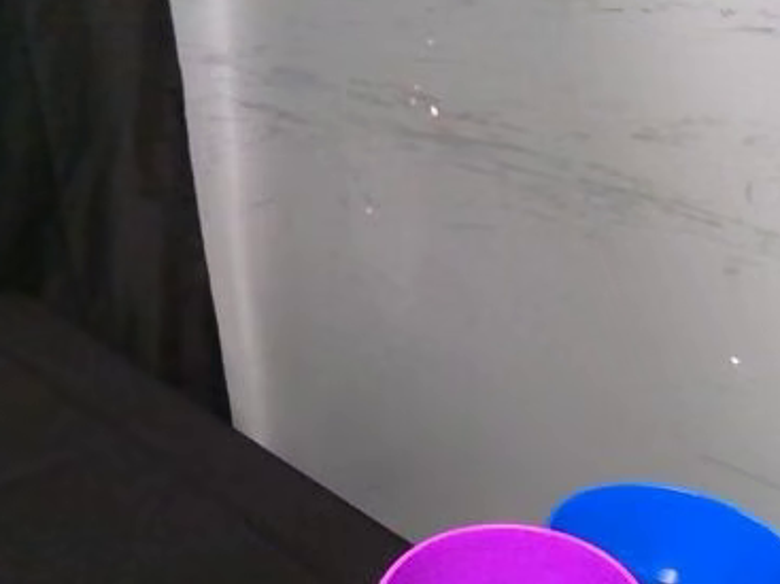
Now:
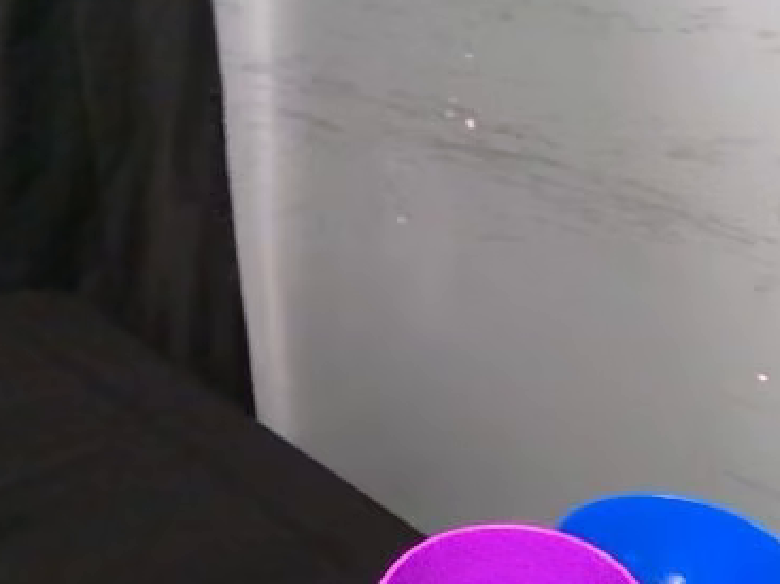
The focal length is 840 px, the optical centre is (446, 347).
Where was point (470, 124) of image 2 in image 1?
[434, 111]
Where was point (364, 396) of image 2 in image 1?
[339, 390]
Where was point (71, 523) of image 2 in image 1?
[33, 536]
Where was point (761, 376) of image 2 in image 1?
[734, 359]
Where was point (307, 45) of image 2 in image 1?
[267, 36]
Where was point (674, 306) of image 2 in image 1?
[645, 291]
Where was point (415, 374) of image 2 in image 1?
[389, 367]
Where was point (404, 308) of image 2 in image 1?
[376, 301]
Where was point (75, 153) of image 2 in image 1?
[32, 154]
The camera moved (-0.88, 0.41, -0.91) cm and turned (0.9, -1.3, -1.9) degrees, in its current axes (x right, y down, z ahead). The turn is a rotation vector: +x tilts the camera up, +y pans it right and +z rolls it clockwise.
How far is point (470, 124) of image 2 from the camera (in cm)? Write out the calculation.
Match in image 1: (434, 111)
Lens distortion: small
Without the rotation = (434, 111) rotated by (-0.9, 1.3, 1.9) degrees = (461, 125)
Shift in x = 461 - 470 = -9 px, too small to triangulate
Depth ≈ 78.1 cm
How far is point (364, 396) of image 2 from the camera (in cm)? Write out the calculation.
Match in image 1: (339, 390)
Lens distortion: small
Without the rotation = (339, 390) rotated by (-0.9, 1.3, 1.9) degrees = (357, 400)
Shift in x = 357 - 364 = -7 px, too small to triangulate
Depth ≈ 100.9 cm
